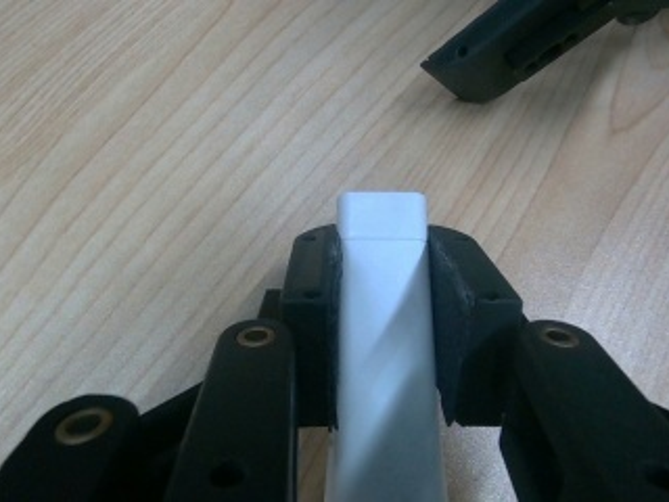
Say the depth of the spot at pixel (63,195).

Looks like 0.124 metres.

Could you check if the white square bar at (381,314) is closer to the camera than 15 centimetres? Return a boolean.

true

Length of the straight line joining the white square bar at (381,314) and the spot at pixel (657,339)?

Best guess: 0.077 metres.

